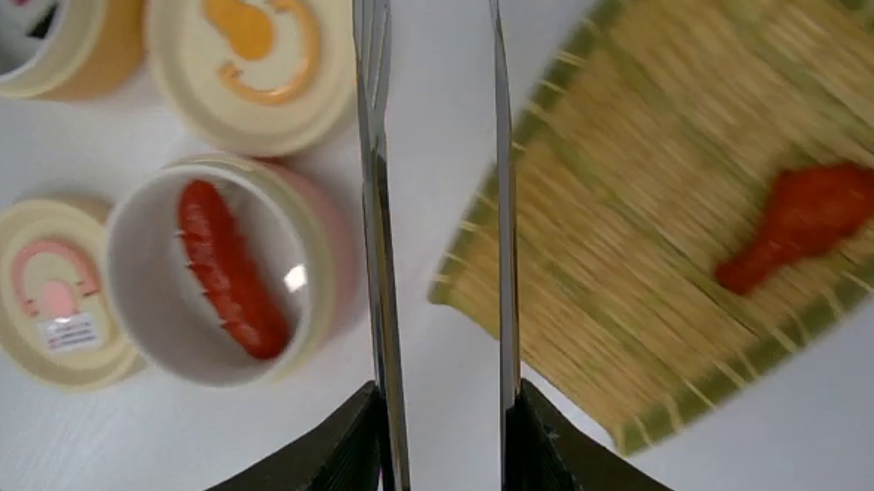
To reach the pink handle, the woven yellow tray located at (725, 67) would have to move horizontally in the image, toward the left.
Along the image's vertical axis, the pink handle is displaced from the woven yellow tray located at (725, 67) in this direction: down.
